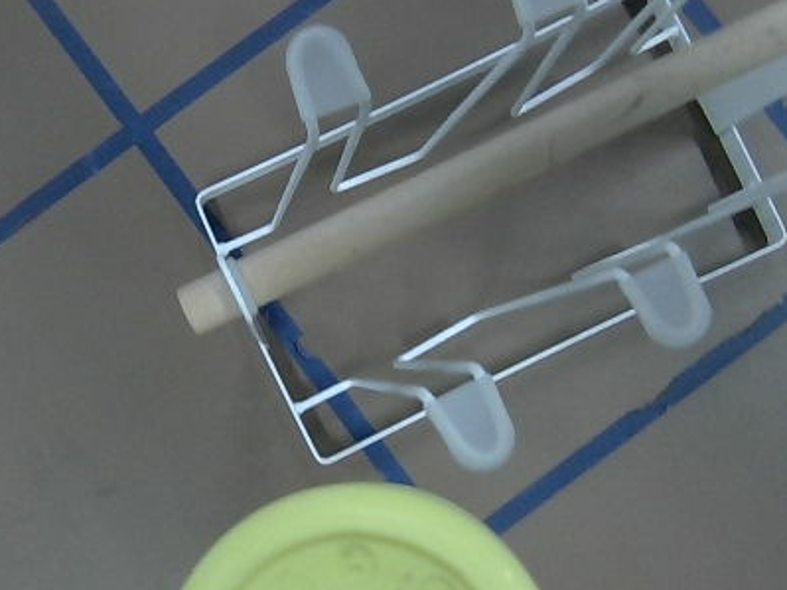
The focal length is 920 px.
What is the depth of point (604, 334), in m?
0.408
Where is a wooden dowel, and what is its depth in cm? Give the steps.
Location: (569, 129)
Edge pixels: (578, 97), (600, 143)
Apparent span = sqrt((600 - 578)^2 + (143 - 97)^2) = 51 px
Actual span: about 1.3 cm
Depth = focal length * actual span / apparent span = 920 * 1.3 / 51 = 23.5 cm
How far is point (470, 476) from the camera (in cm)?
40.8
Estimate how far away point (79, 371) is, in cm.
41.1
